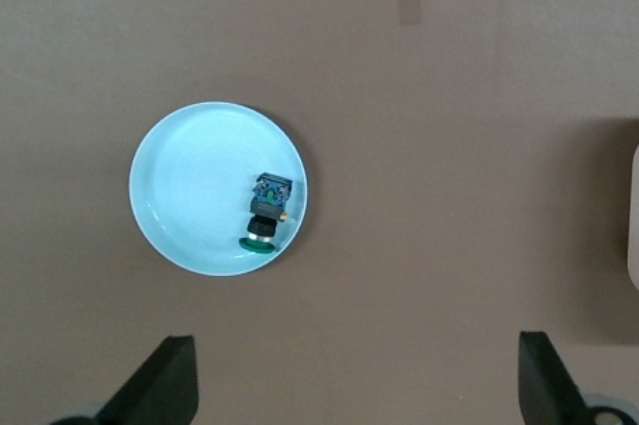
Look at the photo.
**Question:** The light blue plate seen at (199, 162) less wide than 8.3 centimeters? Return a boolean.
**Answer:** False

